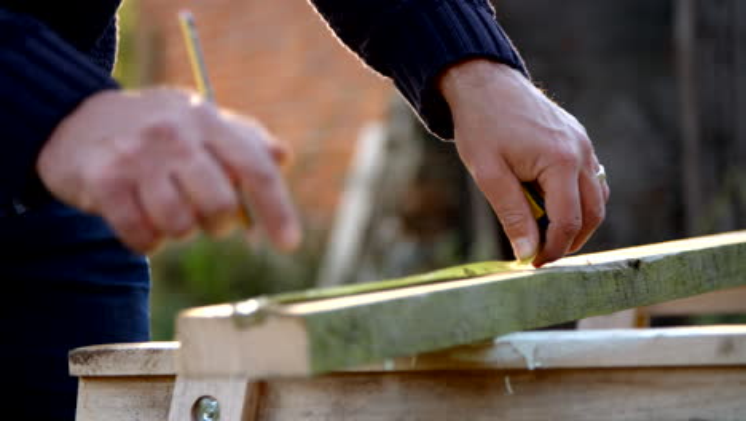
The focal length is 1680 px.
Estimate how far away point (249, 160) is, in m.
0.956
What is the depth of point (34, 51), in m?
1.044
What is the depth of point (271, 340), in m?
0.979
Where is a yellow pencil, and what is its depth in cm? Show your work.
Pixel: (204, 82)
Edge pixels: (182, 10), (249, 225)
Size in pixels = √((249 − 182)² + (225 − 10)²) = 225 px
True size ≈ 15.0 cm
Distance = focal length × true size ÷ size in pixels = 1680 × 15.0 ÷ 225 = 112.0 cm
